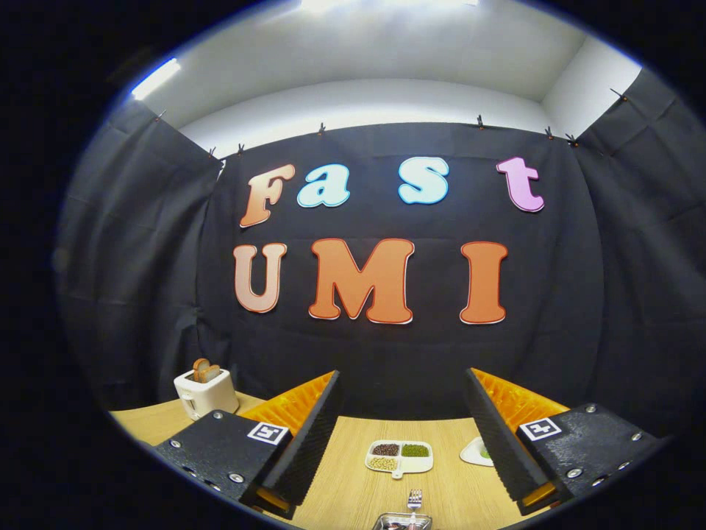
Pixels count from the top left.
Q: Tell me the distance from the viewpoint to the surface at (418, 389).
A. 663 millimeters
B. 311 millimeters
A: A
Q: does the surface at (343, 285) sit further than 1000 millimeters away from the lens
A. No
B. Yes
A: A
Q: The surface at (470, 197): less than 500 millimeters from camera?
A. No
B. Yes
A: A
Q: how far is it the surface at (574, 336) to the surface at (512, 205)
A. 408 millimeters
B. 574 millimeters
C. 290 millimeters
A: B
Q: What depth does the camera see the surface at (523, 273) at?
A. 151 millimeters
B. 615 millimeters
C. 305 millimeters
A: B
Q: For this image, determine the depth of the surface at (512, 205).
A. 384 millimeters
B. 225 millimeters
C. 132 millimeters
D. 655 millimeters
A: D
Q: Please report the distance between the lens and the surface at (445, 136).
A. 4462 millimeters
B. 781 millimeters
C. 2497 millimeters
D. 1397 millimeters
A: B
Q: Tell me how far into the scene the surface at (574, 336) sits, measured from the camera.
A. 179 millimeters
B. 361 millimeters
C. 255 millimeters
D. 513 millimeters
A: D
